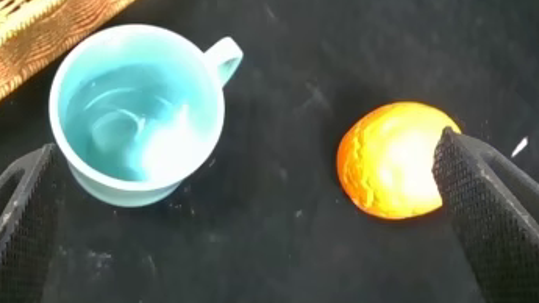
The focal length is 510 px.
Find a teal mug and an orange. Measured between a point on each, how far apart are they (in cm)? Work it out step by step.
Teal mug: pixel (139, 81), depth ≈ 28.5 cm
Orange: pixel (389, 144), depth ≈ 28.9 cm
Offset in the image plane ≈ 14.7 cm
Depth offset = 28.9 − 28.5 = 0.4 cm
Straight-line distance = √(offset in the image plane² + depth offset²) = √(14.7² + 0.4²) = 14.7 cm
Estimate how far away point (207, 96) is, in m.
0.246
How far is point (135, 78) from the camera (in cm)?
28.0
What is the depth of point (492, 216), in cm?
9.8
